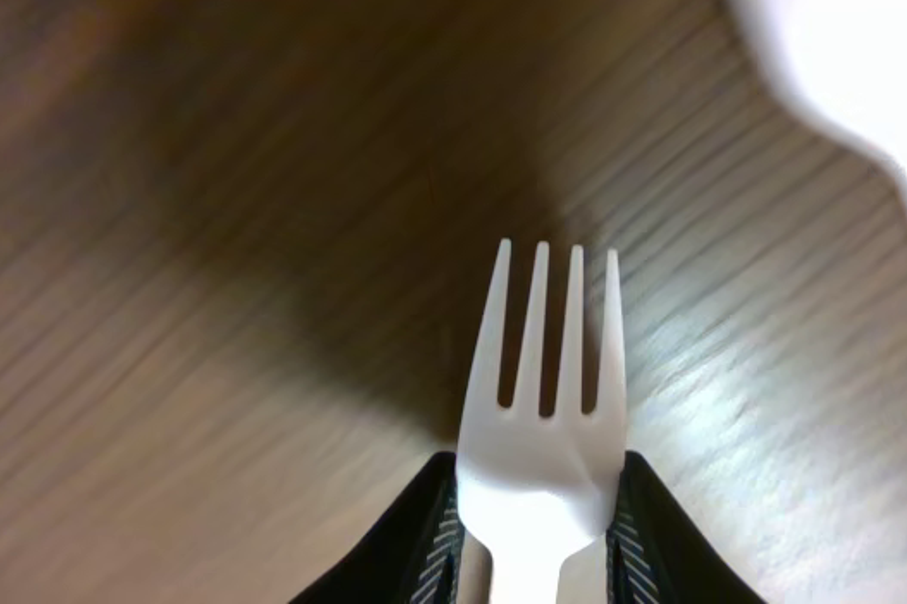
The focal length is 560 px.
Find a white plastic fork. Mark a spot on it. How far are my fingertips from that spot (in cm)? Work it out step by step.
Where the fingertips would meet: pixel (530, 496), depth ≈ 9.5 cm
White plastic fork: pixel (539, 465), depth ≈ 8.5 cm
Ahead = object depth - fingertip depth = 8.5 - 9.5 = -1.0 cm
Right of the fingertips ≈ 0.1 cm
Down from the fingertips ≈ -0.9 cm
Distance = sqrt(ahead^2 + right^2 + down^2) = sqrt((-1.0)^2 + 0.1^2 + (-0.9)^2) = 1.3 cm
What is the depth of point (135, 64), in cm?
7.5
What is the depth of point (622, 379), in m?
0.092
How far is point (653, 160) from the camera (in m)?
0.084
